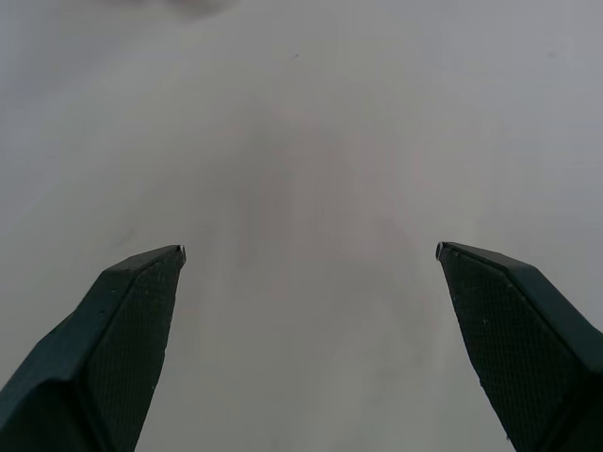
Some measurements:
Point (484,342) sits 7.9 cm from the camera.
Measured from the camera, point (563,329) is 6.1 cm away.
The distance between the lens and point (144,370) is 7.3 cm.
